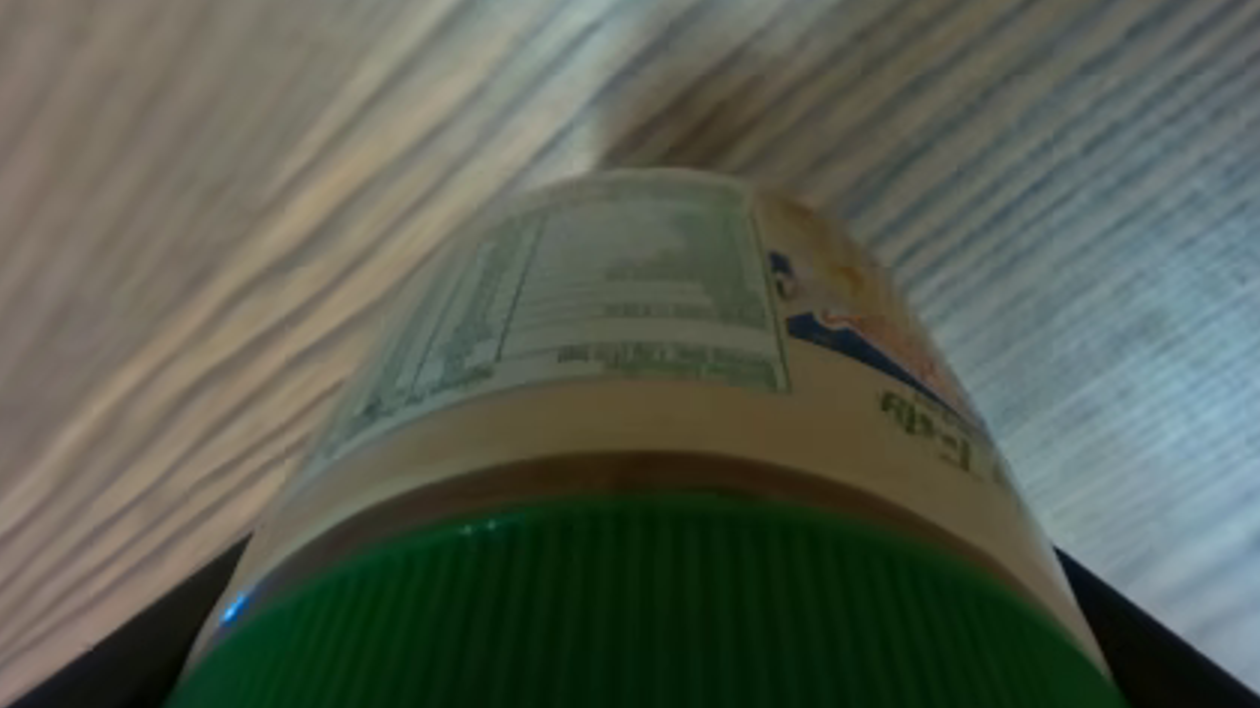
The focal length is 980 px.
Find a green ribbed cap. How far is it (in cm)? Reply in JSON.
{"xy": [658, 631], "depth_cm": 5.5}
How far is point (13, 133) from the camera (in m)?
0.189
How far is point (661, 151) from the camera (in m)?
0.166
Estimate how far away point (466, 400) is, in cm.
7.4
